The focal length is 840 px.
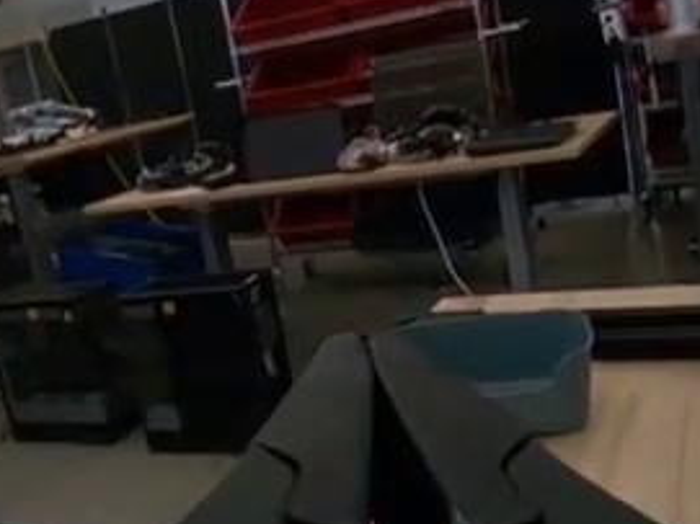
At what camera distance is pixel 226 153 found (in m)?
3.31

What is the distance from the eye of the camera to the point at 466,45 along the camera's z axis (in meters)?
3.15

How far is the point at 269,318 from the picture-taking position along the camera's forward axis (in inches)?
104.64

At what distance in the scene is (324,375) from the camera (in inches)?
3.61

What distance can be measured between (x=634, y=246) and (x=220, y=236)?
1663 millimetres

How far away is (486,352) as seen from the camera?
673 millimetres

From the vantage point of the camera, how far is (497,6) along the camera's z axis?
3.58 m

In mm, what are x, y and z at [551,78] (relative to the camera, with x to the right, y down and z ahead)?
(840, -777, 3585)

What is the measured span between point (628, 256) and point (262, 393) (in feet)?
5.09

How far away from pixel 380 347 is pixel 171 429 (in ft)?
9.15

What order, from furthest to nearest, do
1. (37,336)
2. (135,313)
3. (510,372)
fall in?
(37,336) → (135,313) → (510,372)

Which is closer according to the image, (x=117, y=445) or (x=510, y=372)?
(x=510, y=372)

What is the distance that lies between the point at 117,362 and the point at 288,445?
298.8 centimetres

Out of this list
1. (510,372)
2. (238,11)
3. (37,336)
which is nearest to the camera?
(510,372)

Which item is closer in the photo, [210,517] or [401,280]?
[210,517]

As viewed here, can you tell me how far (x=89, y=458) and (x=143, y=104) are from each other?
210.8 centimetres

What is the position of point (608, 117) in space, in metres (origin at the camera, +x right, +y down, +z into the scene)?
(0.820, -0.467, 2.746)

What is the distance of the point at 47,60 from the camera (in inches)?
183.15

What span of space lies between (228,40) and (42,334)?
5.186 feet

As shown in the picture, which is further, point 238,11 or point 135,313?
point 238,11

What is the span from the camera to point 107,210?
3153mm

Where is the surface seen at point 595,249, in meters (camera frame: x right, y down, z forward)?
(0.982, -0.056, 3.487)

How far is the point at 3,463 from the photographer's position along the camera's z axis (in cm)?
286.4
